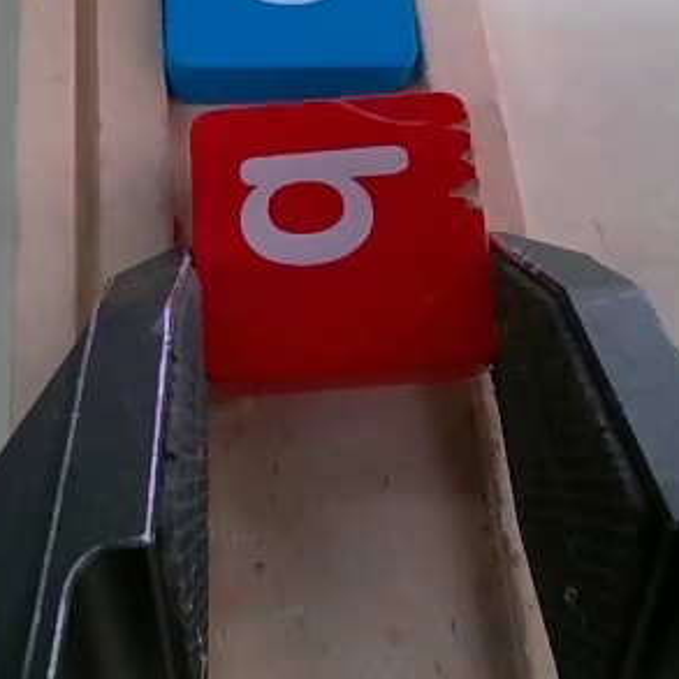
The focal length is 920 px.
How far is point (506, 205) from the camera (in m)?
0.116
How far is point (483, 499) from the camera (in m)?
0.102
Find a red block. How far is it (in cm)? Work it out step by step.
Location: (341, 235)
Edges: (195, 255), (486, 232)
Size in the image = sqrt((486 - 195)**2 + (255 - 232)**2) = 292 px
Actual size ~ 3.1 cm
Distance from the camera = focal length * actual size / size in the image = 920 * 3.1 / 292 = 9.8 cm
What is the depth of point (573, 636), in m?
0.072
